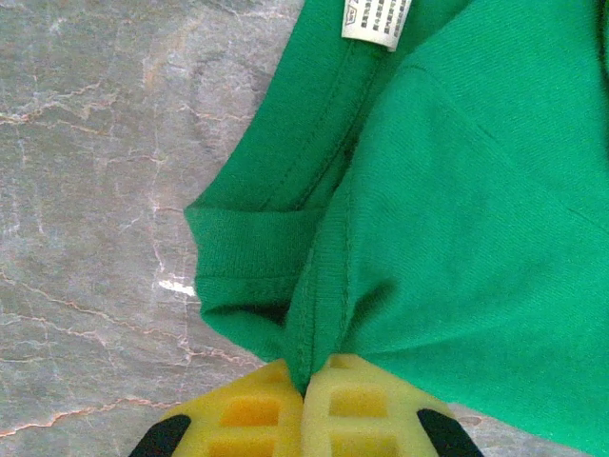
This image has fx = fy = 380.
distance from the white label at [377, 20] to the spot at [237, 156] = 5.5 cm
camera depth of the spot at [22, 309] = 13.7 cm
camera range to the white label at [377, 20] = 10.3 cm
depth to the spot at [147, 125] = 11.7 cm
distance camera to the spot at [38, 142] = 11.9 cm
